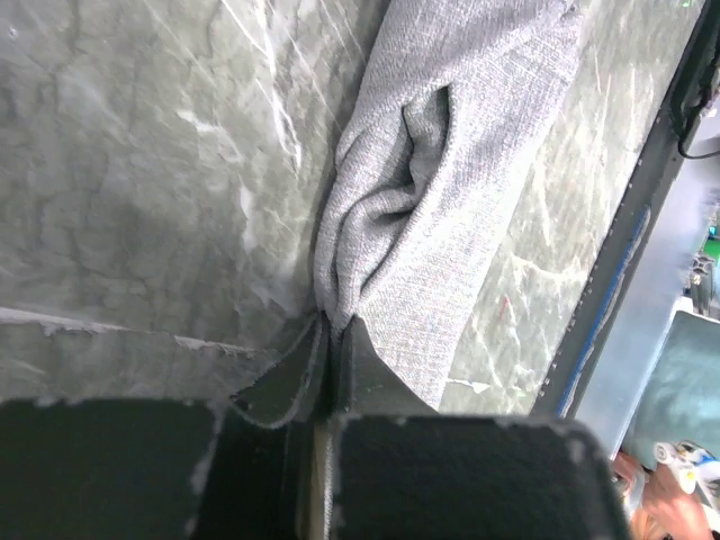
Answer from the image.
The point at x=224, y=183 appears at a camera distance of 11 cm.
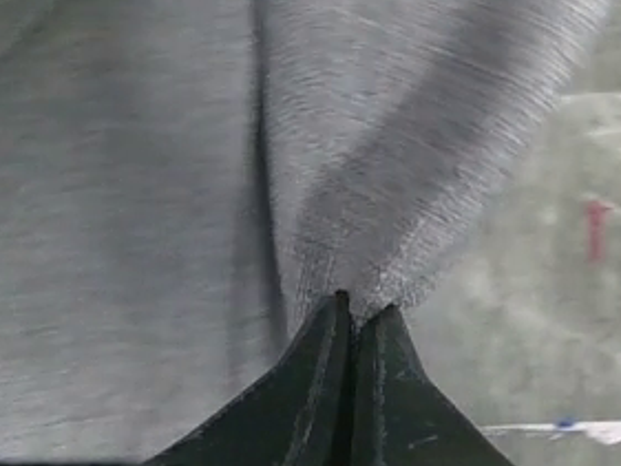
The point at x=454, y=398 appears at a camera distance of 19 cm.
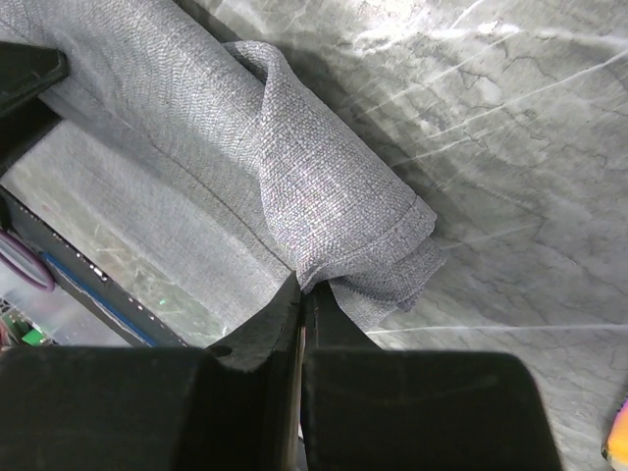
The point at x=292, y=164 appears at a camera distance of 11 cm.
